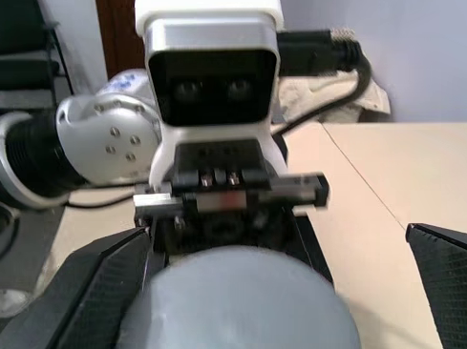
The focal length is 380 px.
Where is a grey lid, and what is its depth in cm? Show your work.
Position in the image: (235, 322)
Edges: (120, 339), (358, 341)
Span in pixels = √((358 - 120)² + (341 - 339)²) = 238 px
True span ≈ 5.0 cm
Depth = focal length · true span / span in pixels = 380 · 5.0 / 238 = 8.0 cm
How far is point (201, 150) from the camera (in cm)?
14.3
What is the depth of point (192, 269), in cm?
8.5
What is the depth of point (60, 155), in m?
0.22
